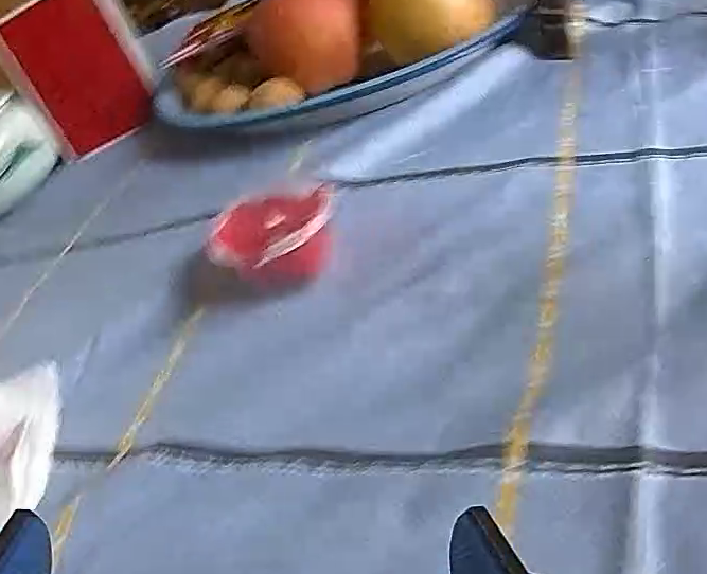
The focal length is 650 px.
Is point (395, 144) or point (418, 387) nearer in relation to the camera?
point (418, 387)

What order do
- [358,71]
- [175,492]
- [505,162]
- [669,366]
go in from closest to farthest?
1. [669,366]
2. [175,492]
3. [505,162]
4. [358,71]

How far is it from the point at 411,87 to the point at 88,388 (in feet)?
0.799

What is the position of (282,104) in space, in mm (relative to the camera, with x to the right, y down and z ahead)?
(-41, -113, 388)

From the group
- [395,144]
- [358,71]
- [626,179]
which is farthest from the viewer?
[358,71]

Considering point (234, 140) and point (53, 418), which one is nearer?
point (53, 418)

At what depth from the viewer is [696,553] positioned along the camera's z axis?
0.470ft

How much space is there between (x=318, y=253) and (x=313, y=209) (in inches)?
0.78

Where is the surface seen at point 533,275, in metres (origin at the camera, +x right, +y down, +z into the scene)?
(0.068, -0.005, 0.239)

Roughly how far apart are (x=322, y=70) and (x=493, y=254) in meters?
0.200

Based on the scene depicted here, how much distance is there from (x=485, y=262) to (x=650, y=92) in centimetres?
15.1

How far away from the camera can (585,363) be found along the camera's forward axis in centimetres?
20.2

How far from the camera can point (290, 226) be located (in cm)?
26.7

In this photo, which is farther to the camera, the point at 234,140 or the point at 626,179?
the point at 234,140

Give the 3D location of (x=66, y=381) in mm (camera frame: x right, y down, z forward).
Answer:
(-136, 44, 286)

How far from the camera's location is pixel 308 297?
0.272 meters

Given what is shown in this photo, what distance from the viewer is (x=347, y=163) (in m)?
0.339

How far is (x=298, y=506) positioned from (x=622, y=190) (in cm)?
18.3

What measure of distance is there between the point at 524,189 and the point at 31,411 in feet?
0.799

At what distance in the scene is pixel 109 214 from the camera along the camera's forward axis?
408 mm

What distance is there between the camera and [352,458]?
0.204 m

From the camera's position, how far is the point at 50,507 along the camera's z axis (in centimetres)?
22.7

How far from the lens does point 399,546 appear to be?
0.575ft
